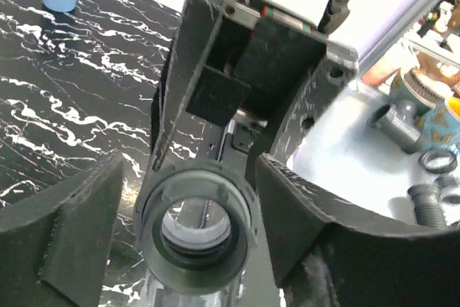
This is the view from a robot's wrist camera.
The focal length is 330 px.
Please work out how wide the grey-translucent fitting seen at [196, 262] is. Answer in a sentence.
The span of the grey-translucent fitting seen at [196, 262] from edge to edge is 6.1 centimeters.
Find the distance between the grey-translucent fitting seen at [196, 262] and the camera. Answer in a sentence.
The distance between the lens and the grey-translucent fitting seen at [196, 262] is 17.7 centimeters.
